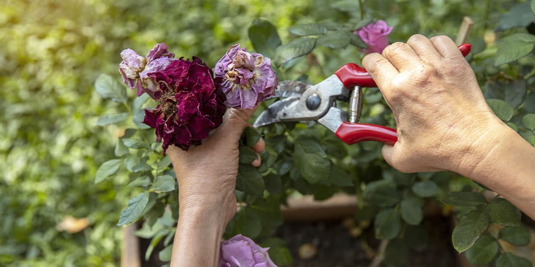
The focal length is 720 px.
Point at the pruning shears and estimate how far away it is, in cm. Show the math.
Position in the image: (325, 104)
Opposite edges: (256, 119), (469, 50)
Size in the image = sqrt((469 - 256)^2 + (119 - 50)^2) = 224 px
True size: about 20.8 cm
Distance from the camera = focal length * true size / size in the image = 720 * 20.8 / 224 = 66.9 cm
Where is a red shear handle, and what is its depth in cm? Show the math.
Position in the image: (364, 78)
Opposite edges: (339, 79), (471, 47)
Size in the image = sqrt((471 - 339)^2 + (79 - 47)^2) = 136 px
True size: about 12.2 cm
Distance from the camera = focal length * true size / size in the image = 720 * 12.2 / 136 = 64.6 cm
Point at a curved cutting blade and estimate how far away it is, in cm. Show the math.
Position in the image: (275, 111)
Opposite edges: (253, 126), (298, 97)
Size in the image = sqrt((298 - 253)^2 + (126 - 97)^2) = 54 px
True size: about 5.2 cm
Distance from the camera = focal length * true size / size in the image = 720 * 5.2 / 54 = 69.3 cm
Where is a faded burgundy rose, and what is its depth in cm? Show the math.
Position in the image: (184, 103)
Opposite edges: (178, 146), (193, 57)
Size in the image = sqrt((193 - 178)^2 + (146 - 57)^2) = 90 px
True size: about 7.4 cm
Distance from the camera = focal length * true size / size in the image = 720 * 7.4 / 90 = 59.2 cm
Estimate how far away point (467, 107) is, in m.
0.545
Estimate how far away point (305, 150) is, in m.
0.693
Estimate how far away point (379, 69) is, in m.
0.585
